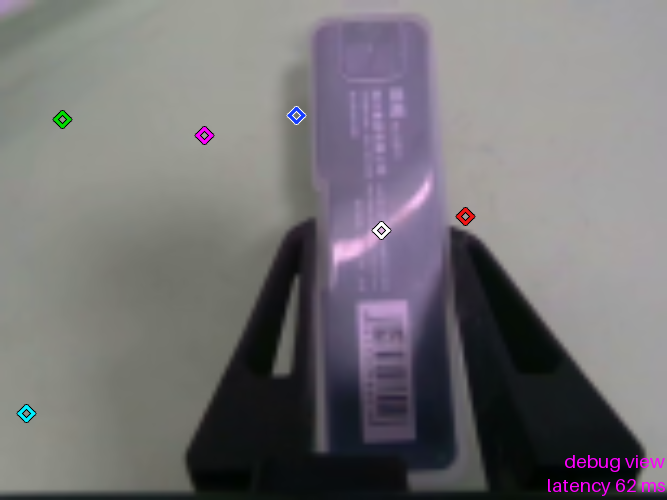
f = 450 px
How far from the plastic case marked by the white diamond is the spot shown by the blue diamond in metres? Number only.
0.049
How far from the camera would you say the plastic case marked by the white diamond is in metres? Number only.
0.156
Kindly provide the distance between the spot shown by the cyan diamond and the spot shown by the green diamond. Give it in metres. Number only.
0.104
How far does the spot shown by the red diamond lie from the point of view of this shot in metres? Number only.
0.141
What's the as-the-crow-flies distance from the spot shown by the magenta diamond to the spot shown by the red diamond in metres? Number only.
0.094
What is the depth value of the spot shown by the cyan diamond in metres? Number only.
0.147
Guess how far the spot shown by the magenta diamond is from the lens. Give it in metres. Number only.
0.159
